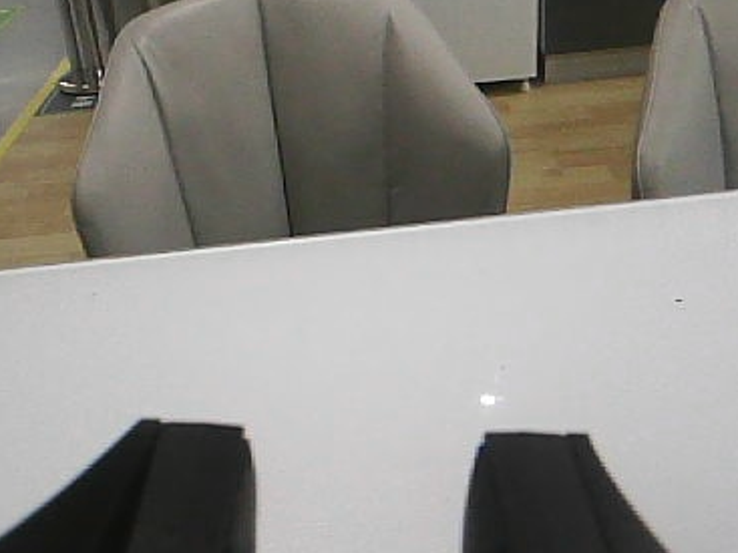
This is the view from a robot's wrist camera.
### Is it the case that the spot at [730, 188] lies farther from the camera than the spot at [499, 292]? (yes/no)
yes

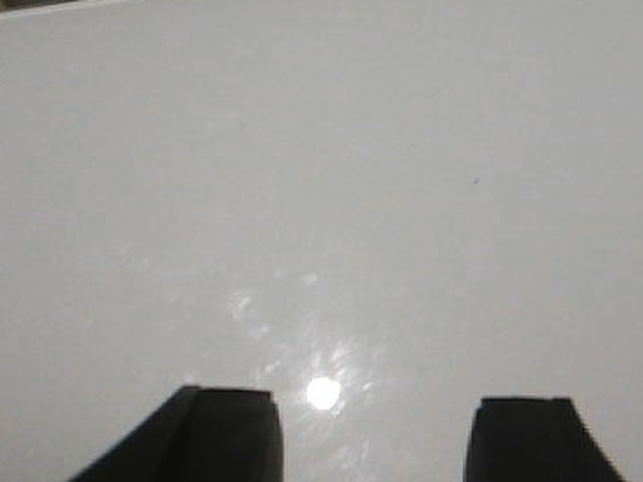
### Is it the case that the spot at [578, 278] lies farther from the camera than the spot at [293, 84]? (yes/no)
no

